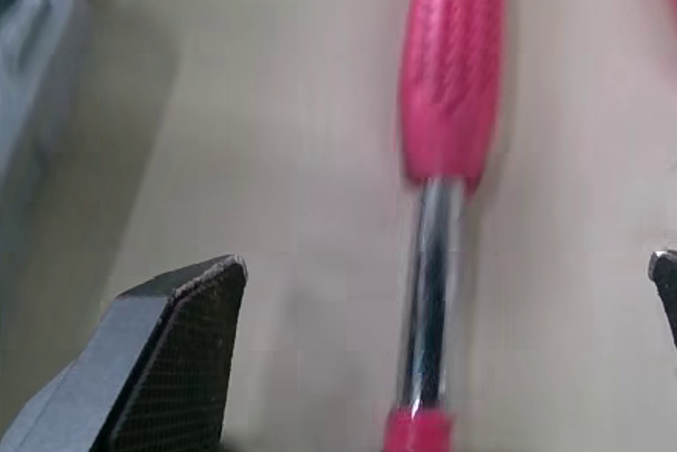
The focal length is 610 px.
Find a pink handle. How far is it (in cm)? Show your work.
Location: (452, 53)
Edges: (409, 16), (502, 22)
Span in pixels = sqrt((502 - 409)^2 + (22 - 16)^2) = 93 px
Physical span ≈ 2.2 cm
Distance = focal length * physical span / span in pixels = 610 * 2.2 / 93 = 14.4 cm
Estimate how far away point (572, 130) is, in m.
0.155
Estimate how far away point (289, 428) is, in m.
0.120
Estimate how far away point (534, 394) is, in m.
0.129
